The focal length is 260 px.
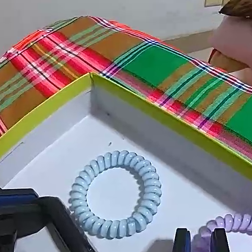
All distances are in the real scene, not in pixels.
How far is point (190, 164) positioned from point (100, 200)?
57mm

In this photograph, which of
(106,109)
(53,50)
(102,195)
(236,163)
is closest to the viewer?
(236,163)

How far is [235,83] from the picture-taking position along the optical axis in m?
0.198

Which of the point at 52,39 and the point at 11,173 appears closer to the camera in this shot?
the point at 11,173

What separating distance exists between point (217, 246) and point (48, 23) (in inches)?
33.97

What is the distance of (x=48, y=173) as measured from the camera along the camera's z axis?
0.170m

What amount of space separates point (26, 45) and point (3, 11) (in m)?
0.553

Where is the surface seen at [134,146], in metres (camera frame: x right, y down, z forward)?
(0.006, 0.013, 0.172)

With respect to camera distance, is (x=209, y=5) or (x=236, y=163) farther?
(x=209, y=5)

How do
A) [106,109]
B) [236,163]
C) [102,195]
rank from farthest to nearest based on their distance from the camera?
[106,109] → [102,195] → [236,163]

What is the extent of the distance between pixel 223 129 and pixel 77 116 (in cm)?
10.7

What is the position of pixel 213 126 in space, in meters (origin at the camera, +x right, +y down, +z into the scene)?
(0.060, -0.001, 0.174)

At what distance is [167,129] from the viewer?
0.151 m

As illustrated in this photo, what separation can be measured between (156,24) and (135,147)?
2.955 ft

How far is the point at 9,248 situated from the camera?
0.417 feet

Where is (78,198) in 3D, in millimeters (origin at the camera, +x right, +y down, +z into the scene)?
(-29, 41, 150)

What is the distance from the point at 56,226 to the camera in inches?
5.01

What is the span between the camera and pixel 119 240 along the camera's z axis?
13.1 cm

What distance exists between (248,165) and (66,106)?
0.414 ft

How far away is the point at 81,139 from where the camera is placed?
0.185 metres

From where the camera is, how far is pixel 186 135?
0.462ft

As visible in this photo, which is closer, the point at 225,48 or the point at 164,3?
the point at 225,48

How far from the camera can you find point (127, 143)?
175 mm
